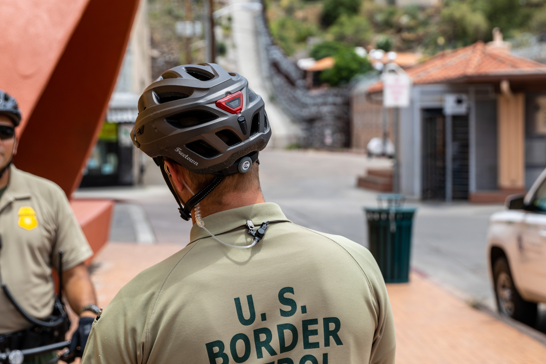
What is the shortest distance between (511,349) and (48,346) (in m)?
5.29

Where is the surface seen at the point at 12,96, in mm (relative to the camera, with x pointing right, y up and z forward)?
(-1778, 584, 6275)

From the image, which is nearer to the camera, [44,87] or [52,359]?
[52,359]

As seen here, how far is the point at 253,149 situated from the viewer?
80.0 inches

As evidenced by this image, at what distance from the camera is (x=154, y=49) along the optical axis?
7308cm

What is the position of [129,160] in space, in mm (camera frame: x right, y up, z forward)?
(-4652, 706, 29389)

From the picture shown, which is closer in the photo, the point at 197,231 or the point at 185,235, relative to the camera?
the point at 197,231

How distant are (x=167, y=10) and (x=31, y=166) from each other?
72565 mm

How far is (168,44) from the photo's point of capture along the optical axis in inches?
2931

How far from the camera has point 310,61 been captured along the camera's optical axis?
246ft

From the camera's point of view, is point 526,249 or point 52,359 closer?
point 52,359

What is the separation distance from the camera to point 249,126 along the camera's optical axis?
203 centimetres

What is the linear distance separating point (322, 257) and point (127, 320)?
44 cm

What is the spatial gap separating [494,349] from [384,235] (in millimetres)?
3417

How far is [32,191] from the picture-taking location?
3.92 m

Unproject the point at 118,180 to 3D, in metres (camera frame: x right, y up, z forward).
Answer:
(-4.99, 0.04, 29.32)

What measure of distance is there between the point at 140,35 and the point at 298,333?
125 ft

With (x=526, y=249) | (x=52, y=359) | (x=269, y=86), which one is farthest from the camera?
(x=269, y=86)

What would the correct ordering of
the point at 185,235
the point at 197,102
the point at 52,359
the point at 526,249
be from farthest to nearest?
the point at 185,235, the point at 526,249, the point at 52,359, the point at 197,102

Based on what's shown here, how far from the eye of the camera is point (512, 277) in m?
9.19

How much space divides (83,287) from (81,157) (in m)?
5.83

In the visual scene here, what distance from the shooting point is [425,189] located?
25.4 metres

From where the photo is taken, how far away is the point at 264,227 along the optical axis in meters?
1.97
